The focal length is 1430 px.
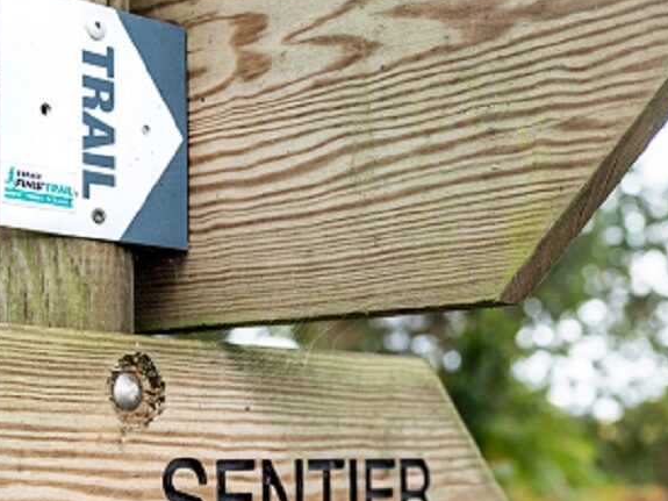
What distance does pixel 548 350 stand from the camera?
5.35m

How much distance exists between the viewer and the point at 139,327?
1719mm

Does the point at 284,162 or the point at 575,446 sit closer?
the point at 284,162

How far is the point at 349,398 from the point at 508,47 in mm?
496

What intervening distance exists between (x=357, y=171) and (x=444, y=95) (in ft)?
0.41

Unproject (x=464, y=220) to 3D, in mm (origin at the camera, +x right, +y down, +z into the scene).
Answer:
(132, -31, 1446)

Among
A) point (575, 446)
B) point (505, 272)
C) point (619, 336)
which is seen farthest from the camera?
point (575, 446)

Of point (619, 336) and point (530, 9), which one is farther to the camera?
point (619, 336)

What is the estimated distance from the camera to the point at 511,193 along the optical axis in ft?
4.67

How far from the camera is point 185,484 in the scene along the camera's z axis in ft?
5.07

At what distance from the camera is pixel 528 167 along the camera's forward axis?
142 cm

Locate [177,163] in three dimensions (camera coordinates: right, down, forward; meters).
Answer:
(-0.17, -0.10, 1.67)

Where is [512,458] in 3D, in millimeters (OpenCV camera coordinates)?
(769, 896, 6100)

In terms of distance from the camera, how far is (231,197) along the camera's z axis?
5.35ft

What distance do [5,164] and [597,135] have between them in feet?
2.09

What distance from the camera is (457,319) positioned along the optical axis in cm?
553

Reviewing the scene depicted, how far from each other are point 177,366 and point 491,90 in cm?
45

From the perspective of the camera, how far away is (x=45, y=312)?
1.60 m

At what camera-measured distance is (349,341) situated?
159 inches

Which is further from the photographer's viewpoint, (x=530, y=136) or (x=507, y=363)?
(x=507, y=363)

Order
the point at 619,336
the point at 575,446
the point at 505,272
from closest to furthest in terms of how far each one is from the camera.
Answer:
1. the point at 505,272
2. the point at 619,336
3. the point at 575,446

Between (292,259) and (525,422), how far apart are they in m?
4.59

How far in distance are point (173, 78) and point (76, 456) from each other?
0.46m
